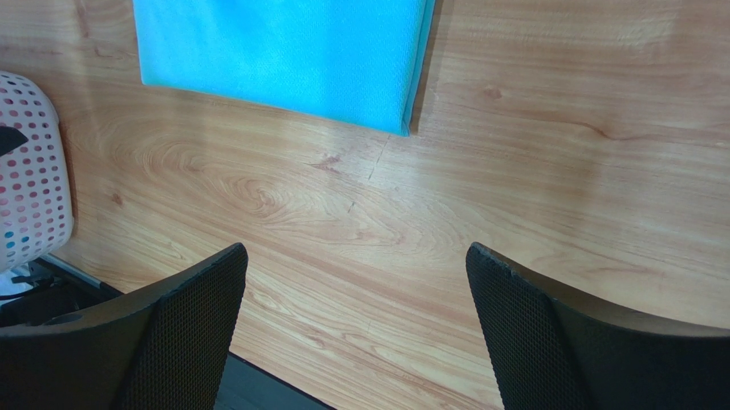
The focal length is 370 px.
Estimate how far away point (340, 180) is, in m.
0.25
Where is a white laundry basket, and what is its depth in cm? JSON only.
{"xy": [36, 218], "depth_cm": 37.3}
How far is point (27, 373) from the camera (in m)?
0.05
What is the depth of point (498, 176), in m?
0.20
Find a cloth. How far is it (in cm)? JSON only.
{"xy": [320, 57], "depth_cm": 20.6}
